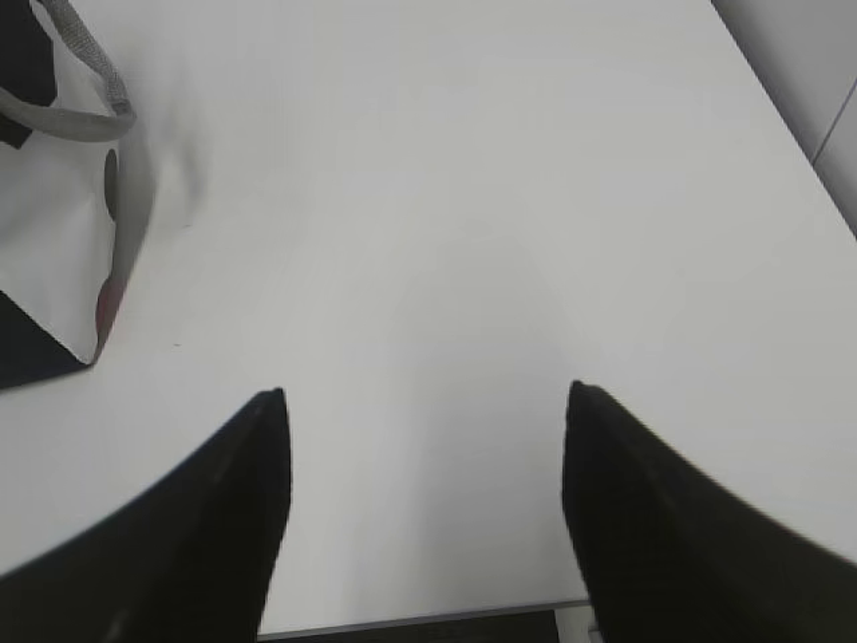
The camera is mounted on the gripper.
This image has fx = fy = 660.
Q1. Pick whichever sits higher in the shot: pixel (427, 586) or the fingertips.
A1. The fingertips

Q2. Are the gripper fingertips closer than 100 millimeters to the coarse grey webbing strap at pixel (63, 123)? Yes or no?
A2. No

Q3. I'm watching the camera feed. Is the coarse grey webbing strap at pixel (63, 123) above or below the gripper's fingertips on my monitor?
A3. Above

